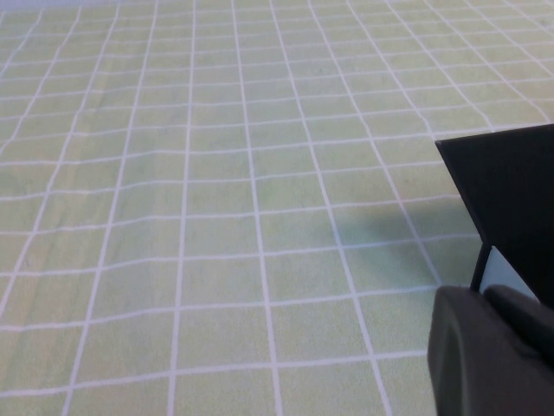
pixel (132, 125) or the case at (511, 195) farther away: pixel (132, 125)
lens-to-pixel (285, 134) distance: 43 cm
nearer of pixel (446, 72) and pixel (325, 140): pixel (325, 140)
